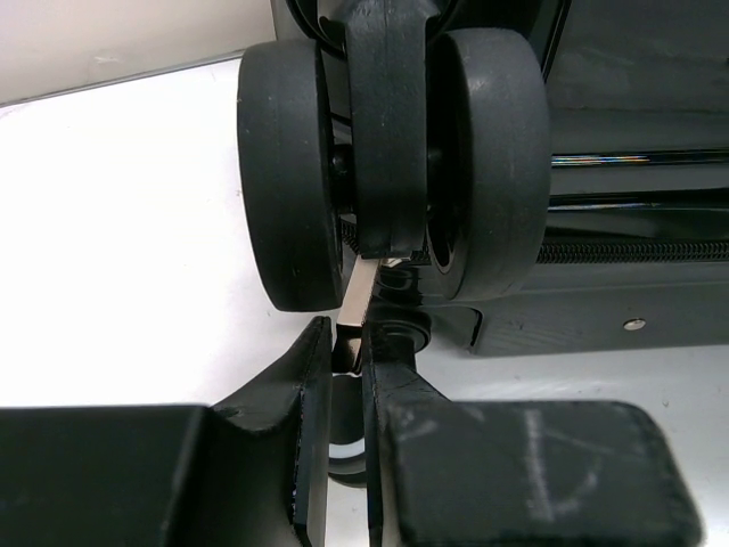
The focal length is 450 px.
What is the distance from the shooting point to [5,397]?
0.894ft

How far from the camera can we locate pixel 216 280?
311 millimetres

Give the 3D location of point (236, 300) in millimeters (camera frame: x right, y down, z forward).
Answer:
(-89, 14, 300)

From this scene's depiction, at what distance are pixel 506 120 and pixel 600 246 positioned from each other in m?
0.12

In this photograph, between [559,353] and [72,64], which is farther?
[72,64]

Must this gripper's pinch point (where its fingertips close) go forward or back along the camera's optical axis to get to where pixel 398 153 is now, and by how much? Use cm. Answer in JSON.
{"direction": "back", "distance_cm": 5.5}

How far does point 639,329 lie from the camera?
0.24 metres

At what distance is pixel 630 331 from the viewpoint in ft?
0.80

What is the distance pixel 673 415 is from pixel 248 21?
1.735 ft

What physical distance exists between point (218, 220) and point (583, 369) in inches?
10.77

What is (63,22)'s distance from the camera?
438 millimetres

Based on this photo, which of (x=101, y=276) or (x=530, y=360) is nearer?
(x=530, y=360)

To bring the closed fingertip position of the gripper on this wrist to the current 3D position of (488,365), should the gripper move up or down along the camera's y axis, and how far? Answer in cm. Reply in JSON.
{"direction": "down", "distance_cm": 3.4}

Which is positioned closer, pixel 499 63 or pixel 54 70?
pixel 499 63

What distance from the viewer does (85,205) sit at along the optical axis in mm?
366

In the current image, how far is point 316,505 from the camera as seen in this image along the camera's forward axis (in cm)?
7.6

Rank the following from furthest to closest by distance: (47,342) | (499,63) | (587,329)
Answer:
(47,342) → (587,329) → (499,63)

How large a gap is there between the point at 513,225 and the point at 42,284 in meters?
0.35

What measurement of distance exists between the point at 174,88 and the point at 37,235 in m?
0.20

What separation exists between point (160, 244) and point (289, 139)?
11.08 inches

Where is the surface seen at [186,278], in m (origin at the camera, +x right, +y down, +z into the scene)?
(-0.128, -0.001, 0.314)

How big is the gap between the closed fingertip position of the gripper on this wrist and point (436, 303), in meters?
0.08

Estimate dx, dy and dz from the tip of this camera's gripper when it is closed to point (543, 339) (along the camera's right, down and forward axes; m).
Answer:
(0.104, 0.017, 0.098)

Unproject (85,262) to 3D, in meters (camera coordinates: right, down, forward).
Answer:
(-0.211, -0.013, 0.330)

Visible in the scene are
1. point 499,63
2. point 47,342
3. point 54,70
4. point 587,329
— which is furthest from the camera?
point 54,70

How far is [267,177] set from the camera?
3.59 inches

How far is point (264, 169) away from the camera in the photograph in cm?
9.1
